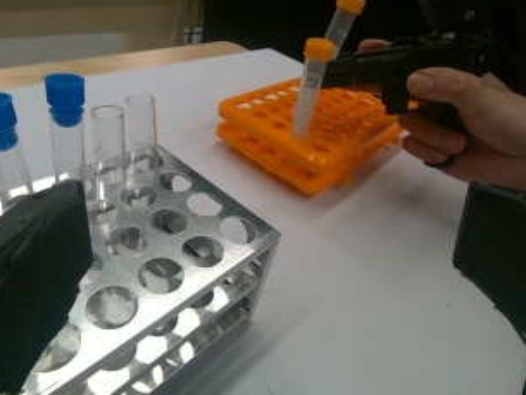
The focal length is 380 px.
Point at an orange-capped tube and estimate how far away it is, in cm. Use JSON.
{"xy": [319, 47], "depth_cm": 27.5}
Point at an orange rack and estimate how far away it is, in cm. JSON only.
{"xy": [314, 161], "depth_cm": 30.6}
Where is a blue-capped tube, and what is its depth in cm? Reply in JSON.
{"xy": [64, 85], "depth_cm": 15.3}
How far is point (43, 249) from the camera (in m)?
0.070
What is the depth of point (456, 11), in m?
0.278
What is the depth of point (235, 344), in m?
0.218
